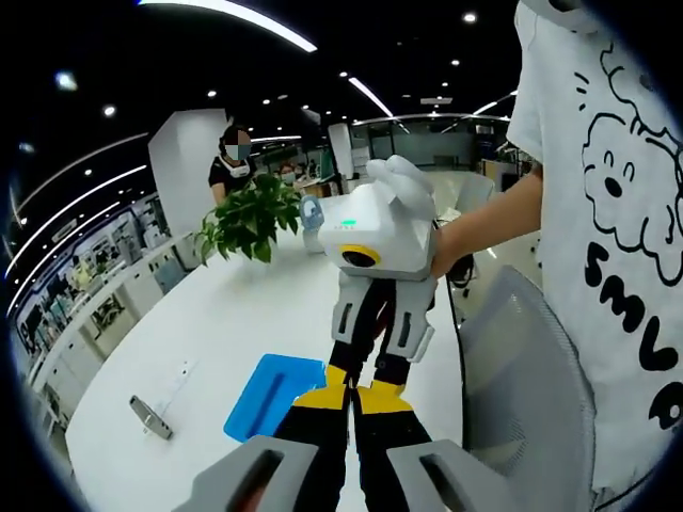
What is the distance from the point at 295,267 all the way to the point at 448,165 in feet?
19.481

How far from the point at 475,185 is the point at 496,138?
17.530 ft

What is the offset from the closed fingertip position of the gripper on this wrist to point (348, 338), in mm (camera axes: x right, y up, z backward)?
(-8, 6, -66)

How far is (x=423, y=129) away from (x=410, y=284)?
6248mm

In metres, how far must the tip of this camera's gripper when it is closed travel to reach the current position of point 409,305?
0.072

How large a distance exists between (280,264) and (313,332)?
0.415m

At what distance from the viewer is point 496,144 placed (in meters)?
4.198

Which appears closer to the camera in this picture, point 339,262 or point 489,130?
point 339,262

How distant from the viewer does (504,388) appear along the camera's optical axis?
9.82 inches

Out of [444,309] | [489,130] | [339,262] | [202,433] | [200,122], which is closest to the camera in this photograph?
[339,262]

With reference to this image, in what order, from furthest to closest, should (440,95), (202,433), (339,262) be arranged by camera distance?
(440,95), (202,433), (339,262)

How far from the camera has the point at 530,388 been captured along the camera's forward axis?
204 mm

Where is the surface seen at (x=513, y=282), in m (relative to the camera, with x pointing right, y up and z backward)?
(0.253, -0.011, -0.290)

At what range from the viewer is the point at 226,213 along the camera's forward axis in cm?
60.4

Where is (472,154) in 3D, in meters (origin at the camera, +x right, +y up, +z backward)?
(3.161, 3.230, -4.752)

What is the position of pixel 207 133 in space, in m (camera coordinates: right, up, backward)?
(-2.007, 1.947, -2.145)

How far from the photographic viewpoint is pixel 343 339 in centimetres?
18.5

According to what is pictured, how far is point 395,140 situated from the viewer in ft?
16.785

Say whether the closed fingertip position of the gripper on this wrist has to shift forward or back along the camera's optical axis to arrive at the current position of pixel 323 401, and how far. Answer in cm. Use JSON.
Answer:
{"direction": "back", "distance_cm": 2.7}

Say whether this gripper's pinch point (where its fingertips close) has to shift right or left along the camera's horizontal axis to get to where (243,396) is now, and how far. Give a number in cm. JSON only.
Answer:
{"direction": "left", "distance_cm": 17.9}

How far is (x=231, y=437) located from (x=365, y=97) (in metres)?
5.440

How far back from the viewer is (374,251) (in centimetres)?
13.1

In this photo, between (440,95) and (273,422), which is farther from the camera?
(440,95)

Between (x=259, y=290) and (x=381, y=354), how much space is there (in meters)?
0.592

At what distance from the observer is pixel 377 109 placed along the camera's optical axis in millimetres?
4468

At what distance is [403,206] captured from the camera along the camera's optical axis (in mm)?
132

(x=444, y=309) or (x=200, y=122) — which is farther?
(x=200, y=122)
